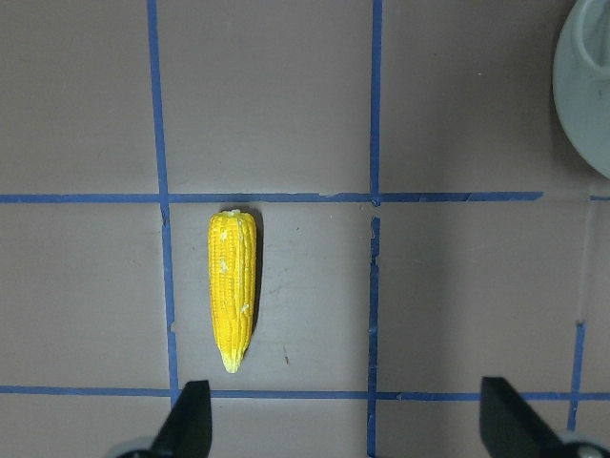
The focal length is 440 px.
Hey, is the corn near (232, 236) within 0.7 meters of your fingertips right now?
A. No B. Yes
B. Yes

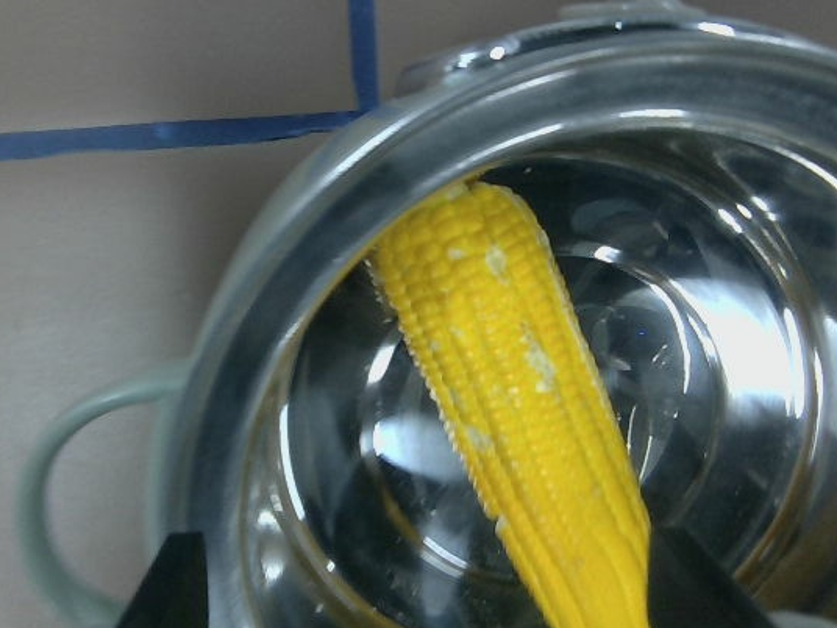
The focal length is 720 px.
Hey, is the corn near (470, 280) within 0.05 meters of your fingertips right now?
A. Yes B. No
B. No

